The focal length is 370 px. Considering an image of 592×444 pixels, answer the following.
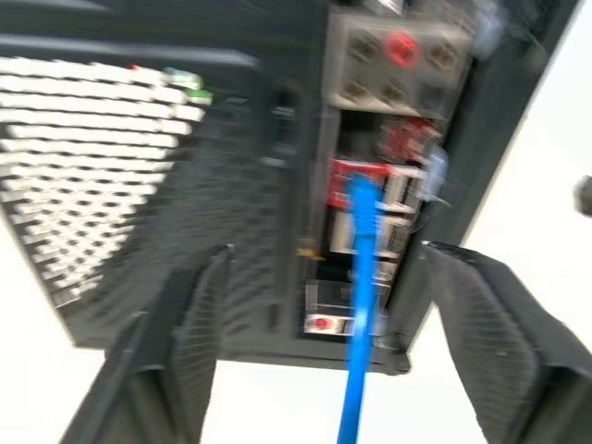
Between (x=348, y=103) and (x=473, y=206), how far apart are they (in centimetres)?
6.7

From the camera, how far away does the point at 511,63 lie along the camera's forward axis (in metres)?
0.108

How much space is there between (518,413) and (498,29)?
0.099m

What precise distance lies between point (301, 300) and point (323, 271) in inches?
0.84

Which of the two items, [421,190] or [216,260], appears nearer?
[216,260]

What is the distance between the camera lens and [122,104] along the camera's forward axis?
0.117 m

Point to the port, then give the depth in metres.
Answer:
[337, 189], 0.138 metres

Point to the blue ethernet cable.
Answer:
(361, 306)

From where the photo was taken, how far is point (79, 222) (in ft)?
0.485

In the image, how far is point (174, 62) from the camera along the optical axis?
11.0 cm

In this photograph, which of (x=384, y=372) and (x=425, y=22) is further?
(x=384, y=372)

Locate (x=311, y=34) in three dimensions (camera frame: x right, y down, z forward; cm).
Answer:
(0.6, -5.4, 10.5)

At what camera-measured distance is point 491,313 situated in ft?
0.229

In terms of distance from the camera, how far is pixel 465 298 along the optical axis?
0.080m

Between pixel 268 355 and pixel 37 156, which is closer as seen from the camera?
pixel 37 156

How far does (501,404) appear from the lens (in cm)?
6.7

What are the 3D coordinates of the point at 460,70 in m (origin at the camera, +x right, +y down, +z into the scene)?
(0.051, -0.046, 0.111)

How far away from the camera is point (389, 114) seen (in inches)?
4.74
